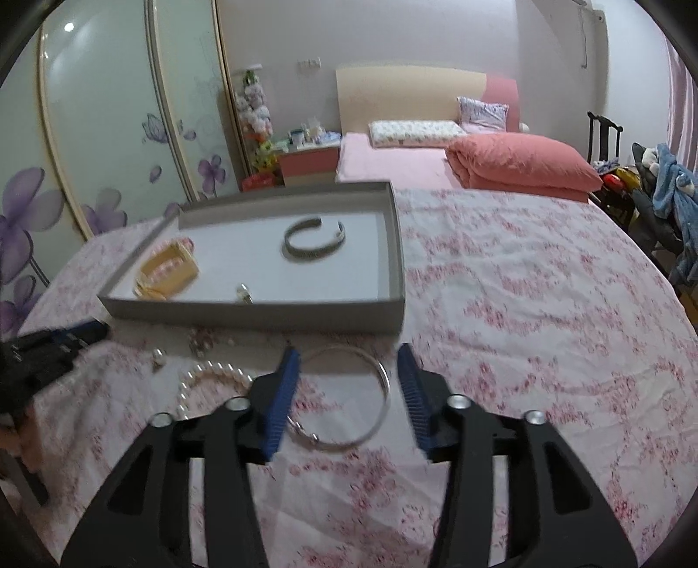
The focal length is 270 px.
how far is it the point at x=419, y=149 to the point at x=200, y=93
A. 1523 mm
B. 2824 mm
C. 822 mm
A
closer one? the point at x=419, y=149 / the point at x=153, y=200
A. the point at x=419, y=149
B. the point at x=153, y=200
B
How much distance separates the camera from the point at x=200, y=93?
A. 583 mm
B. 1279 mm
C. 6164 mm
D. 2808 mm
B
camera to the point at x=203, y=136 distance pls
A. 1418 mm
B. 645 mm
A
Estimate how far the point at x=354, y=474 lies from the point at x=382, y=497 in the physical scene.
21 mm
